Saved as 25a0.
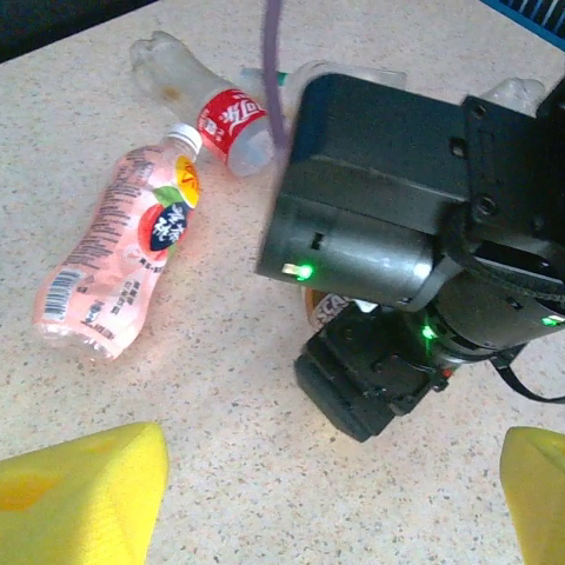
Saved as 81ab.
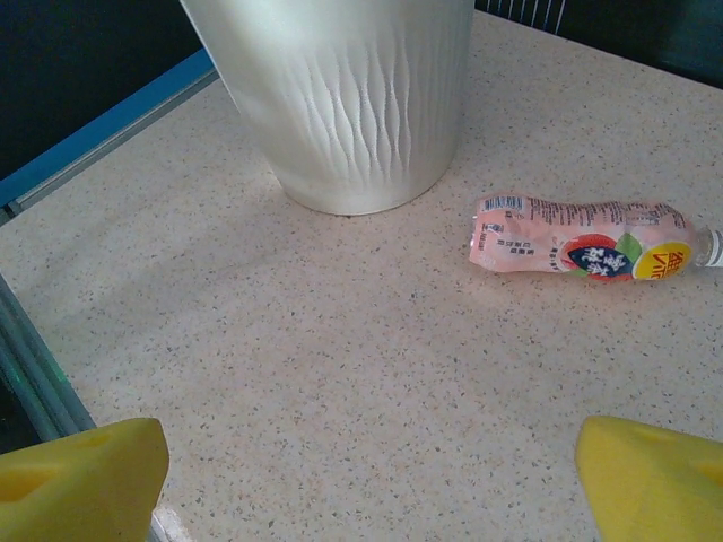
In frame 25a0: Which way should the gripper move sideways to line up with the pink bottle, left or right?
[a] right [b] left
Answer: [b]
